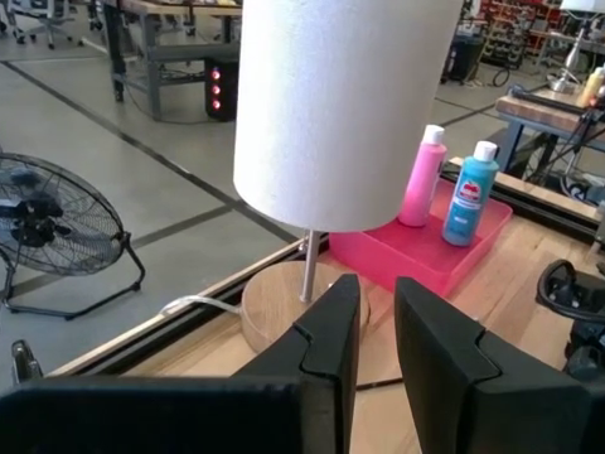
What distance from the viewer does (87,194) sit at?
1.489 m

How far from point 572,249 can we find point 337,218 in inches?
22.07

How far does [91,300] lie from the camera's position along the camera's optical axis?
1.750 m

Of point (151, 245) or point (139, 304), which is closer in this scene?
point (139, 304)

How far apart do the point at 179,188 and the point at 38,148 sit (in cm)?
113.2

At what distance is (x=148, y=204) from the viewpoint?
2.465 metres

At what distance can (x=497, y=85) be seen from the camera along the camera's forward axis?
549.1cm

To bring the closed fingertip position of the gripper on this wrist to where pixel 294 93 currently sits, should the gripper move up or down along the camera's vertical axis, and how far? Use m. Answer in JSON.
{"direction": "up", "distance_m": 0.108}

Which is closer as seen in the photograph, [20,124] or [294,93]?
[294,93]

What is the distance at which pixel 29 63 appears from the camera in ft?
15.866

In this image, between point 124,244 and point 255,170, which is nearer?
point 255,170

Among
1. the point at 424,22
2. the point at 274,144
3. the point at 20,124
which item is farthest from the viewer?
the point at 20,124

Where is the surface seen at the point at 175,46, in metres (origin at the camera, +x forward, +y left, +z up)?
(3.561, 1.062, 1.531)

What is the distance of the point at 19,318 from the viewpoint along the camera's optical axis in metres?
1.660

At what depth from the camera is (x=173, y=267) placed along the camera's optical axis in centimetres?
198.0

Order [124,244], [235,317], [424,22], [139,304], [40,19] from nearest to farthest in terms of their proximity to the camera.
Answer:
[424,22] → [235,317] → [124,244] → [139,304] → [40,19]

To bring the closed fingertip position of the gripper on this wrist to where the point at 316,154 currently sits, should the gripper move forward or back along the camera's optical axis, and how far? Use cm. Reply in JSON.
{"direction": "forward", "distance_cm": 17.8}

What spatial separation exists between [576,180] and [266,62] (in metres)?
2.615

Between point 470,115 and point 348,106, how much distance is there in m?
4.790

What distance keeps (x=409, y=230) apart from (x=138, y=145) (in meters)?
2.958

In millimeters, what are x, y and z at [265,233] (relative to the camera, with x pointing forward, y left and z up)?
(2304, 201, -38)

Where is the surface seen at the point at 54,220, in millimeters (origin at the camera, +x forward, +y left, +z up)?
(1581, 905, 25)

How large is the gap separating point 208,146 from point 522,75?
4.311 meters

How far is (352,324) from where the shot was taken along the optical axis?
0.254 ft

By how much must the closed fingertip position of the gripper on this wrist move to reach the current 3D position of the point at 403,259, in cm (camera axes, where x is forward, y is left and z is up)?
(37.8, -10.3, -1.9)

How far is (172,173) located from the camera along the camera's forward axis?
2.849m

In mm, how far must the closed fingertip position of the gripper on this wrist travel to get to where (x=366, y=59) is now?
193
